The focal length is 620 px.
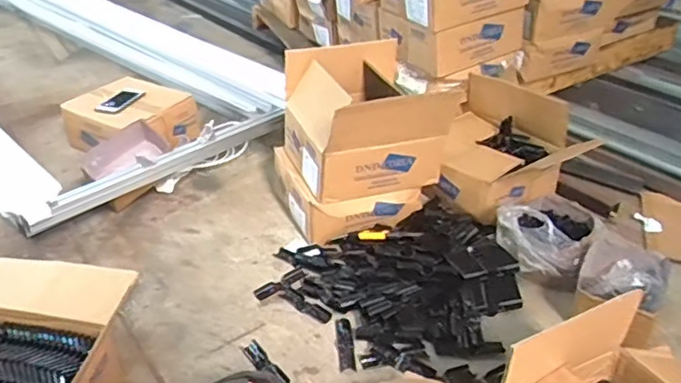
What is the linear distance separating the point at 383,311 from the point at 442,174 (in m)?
0.445

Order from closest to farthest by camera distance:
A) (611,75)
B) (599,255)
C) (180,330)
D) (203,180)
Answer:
(180,330) < (599,255) < (203,180) < (611,75)

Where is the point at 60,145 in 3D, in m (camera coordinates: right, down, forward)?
(-0.850, -0.140, 1.852)

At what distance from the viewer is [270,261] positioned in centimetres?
142.5

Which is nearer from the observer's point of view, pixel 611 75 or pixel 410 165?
pixel 410 165

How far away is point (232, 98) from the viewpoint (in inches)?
76.28

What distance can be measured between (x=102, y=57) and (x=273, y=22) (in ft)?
2.360

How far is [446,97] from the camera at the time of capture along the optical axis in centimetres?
134.3

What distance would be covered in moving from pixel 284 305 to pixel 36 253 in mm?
634

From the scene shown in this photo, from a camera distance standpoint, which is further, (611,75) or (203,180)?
(611,75)

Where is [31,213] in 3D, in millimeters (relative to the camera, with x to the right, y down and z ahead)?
(-663, 48, 1313)

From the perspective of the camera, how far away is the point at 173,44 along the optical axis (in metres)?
2.317

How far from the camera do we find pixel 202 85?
2.076m

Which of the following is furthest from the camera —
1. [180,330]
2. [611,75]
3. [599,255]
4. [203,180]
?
[611,75]

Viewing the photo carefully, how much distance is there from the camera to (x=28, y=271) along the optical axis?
117.9cm

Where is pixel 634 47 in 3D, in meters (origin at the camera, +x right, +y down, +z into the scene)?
(0.992, -0.488, 2.133)

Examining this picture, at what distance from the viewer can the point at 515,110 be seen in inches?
65.03

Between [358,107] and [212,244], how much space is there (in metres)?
0.505

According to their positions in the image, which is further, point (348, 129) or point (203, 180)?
point (203, 180)

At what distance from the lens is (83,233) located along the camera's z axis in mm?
1520

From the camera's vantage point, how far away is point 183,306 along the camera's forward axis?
4.302ft

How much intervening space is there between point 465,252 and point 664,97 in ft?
3.784

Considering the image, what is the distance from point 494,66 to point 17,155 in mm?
1267
